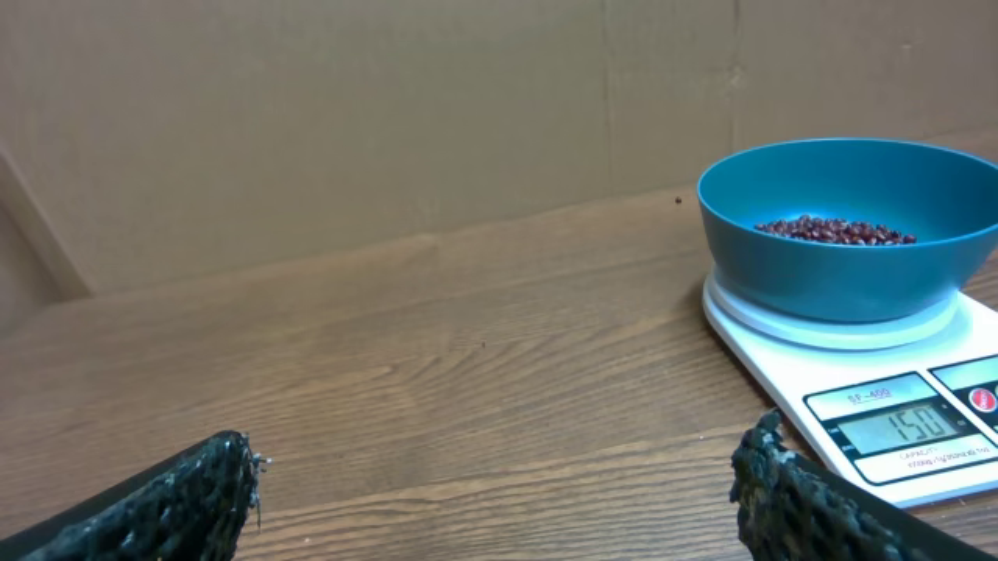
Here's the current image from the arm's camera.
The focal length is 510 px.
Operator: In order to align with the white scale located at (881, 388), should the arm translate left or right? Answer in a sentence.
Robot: With the gripper as reference, the white scale located at (881, 388) sits to the right.
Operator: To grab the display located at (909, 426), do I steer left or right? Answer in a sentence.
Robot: Horizontally, the display located at (909, 426) is offset from the gripper to the right.
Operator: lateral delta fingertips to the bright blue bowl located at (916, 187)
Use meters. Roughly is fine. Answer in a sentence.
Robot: I need to move sideways to line up with the bright blue bowl located at (916, 187), and the move is 0.29 m right.
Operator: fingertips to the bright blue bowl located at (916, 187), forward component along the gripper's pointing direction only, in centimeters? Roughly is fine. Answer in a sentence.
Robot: The axial distance from the jaws to the bright blue bowl located at (916, 187) is 27 cm.
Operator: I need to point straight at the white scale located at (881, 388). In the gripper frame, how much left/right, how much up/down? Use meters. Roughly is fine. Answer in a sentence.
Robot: In the gripper's own frame, pointing the fingers straight at the white scale located at (881, 388) calls for a shift of 0.21 m right and 0.10 m down.
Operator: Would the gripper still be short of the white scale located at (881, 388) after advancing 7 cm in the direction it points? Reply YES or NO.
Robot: YES.
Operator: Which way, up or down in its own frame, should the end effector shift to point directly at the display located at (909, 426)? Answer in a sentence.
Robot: To aim directly at the display located at (909, 426), the end effector must shift, in its own frame, down.
